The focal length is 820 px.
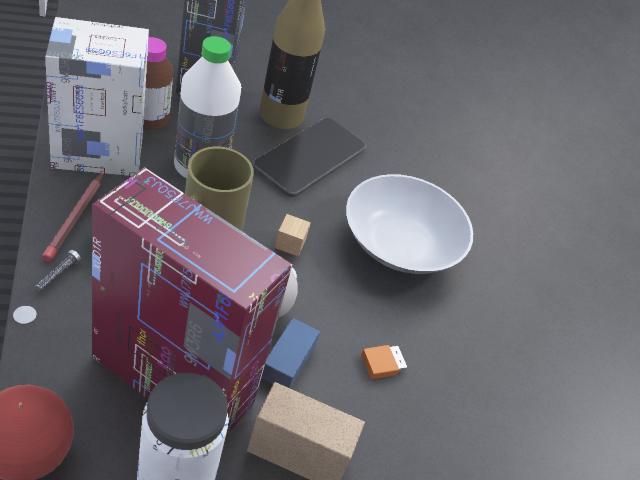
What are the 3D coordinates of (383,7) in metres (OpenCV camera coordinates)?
(0.102, -0.374, 1.315)

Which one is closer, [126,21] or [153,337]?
[153,337]

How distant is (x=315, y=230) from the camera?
0.954 metres

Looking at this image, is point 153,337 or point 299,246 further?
point 299,246

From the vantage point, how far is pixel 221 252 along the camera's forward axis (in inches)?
24.50

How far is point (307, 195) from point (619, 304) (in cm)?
39.5

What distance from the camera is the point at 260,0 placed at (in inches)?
49.44

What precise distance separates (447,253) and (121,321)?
1.333ft

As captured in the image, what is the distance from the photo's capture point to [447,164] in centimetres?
108.4

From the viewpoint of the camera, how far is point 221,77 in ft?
2.873

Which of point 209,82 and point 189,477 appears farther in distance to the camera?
point 209,82

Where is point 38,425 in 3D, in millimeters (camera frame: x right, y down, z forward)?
(-224, 148, 651)

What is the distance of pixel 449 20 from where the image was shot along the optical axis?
1.330 metres

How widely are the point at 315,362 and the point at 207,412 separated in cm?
22.7

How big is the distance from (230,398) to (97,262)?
0.522 feet

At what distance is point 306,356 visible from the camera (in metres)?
0.811

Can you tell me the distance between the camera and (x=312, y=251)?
931 millimetres
